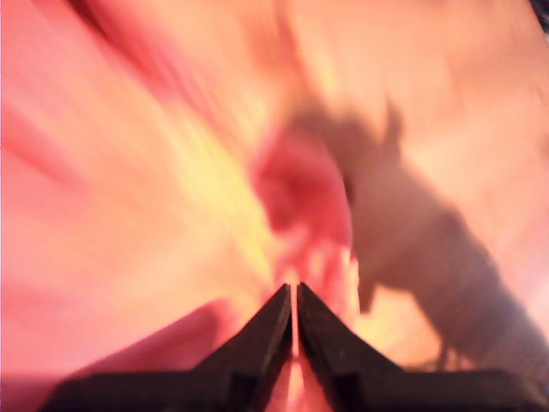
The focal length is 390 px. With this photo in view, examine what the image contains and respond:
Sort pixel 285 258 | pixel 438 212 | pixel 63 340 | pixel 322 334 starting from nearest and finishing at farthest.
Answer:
pixel 322 334 < pixel 63 340 < pixel 285 258 < pixel 438 212

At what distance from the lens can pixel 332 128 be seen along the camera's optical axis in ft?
0.81

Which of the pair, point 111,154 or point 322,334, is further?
point 111,154

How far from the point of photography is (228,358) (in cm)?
8.4

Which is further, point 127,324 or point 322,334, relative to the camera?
point 127,324

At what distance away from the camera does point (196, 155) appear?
0.20 m

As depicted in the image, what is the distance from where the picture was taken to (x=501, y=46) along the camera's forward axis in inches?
14.69

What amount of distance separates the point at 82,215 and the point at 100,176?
0.062 ft

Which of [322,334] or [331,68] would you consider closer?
[322,334]

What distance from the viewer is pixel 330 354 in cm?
8.6

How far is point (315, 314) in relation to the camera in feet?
0.35

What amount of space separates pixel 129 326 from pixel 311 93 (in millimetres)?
168

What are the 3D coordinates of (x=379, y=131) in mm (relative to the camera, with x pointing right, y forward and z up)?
(65, 267, 56)

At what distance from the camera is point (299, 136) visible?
232mm

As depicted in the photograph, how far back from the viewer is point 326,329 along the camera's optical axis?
0.10 m

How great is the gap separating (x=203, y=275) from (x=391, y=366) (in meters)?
0.12

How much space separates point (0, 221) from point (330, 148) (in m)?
0.17

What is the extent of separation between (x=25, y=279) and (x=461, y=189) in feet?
0.91

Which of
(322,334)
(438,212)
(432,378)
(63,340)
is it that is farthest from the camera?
(438,212)

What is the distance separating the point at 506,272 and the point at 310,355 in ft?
0.85

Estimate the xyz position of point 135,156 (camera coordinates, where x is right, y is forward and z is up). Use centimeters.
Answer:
(-6.9, 18.2, 2.7)

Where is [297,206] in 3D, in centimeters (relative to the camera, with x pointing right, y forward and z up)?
(0.7, 22.0, 0.4)

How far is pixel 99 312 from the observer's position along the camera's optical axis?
162 millimetres
